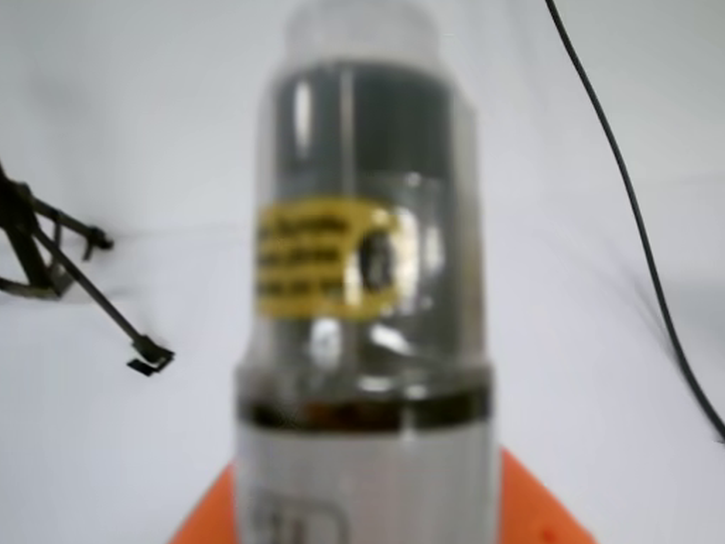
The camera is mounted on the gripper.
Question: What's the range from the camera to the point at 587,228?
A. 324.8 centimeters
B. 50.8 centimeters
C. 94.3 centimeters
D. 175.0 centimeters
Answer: B

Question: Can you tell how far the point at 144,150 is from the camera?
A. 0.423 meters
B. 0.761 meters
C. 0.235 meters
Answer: A

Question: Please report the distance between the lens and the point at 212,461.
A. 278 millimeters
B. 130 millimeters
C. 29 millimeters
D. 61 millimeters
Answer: A

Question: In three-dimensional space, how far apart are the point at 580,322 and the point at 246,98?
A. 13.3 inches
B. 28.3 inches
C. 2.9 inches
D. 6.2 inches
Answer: A

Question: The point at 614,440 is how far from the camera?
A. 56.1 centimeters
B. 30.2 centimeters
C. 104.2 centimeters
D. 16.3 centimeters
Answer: B

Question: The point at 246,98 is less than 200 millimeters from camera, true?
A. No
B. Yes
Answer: A

